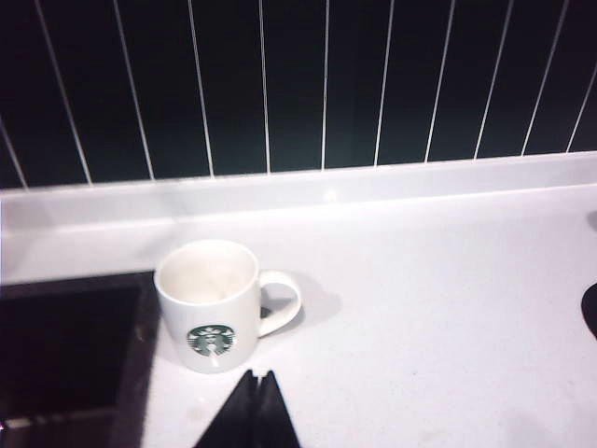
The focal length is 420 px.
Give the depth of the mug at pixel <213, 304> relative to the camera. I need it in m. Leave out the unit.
0.331
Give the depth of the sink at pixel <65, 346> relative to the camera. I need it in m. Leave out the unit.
0.434
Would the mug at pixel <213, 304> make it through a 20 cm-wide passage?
yes
